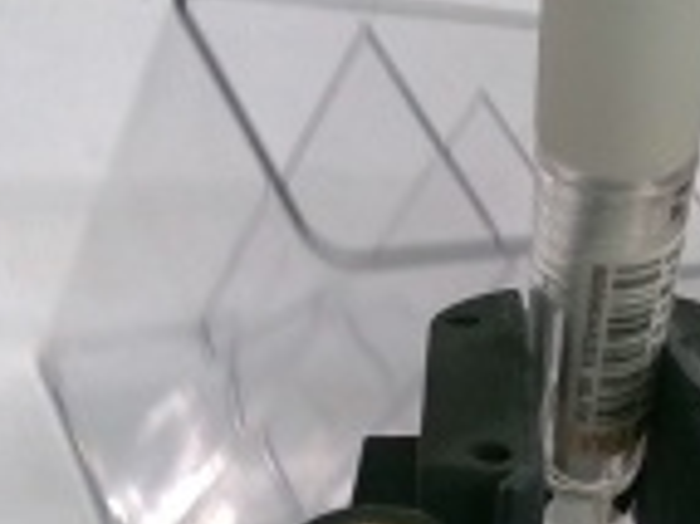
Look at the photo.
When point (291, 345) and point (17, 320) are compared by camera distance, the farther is point (17, 320).
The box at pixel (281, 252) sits 6.4 in from the camera.
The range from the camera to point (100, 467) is 9.1 in.
